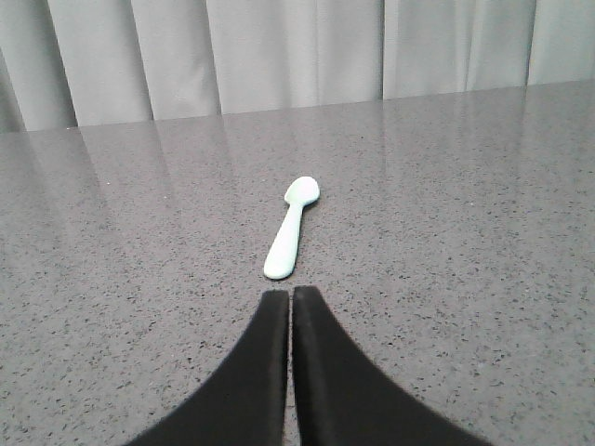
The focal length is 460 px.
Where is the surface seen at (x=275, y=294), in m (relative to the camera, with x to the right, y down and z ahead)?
(-0.002, 0.022, 0.115)

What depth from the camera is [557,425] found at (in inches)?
8.03

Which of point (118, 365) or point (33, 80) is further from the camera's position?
point (33, 80)

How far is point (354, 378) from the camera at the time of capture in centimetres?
7.8

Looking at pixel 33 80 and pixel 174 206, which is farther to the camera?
pixel 33 80

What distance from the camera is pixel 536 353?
24.2cm

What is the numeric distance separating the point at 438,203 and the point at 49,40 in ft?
2.30

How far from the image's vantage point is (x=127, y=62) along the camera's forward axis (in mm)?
772

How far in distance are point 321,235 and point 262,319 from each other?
28.1cm

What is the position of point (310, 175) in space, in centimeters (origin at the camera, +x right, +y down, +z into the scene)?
(2.8, -3.2, 50.1)

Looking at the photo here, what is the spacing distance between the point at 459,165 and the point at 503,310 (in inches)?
9.35

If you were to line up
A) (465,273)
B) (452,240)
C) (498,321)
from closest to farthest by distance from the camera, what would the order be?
(498,321), (465,273), (452,240)

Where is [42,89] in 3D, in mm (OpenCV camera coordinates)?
(-420, -199, 811)

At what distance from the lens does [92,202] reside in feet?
1.64

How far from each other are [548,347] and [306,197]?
0.757 ft

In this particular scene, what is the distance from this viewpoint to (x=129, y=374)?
0.26 m

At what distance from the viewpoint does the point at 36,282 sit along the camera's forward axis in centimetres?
36.2

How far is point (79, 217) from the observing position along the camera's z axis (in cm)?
46.5

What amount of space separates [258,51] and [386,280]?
545 millimetres

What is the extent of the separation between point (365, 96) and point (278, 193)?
1.259ft

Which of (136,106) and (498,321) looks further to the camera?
(136,106)

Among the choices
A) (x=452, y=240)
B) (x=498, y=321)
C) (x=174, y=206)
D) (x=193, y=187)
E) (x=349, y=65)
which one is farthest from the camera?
(x=349, y=65)

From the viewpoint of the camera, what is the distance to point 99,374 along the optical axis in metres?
0.26
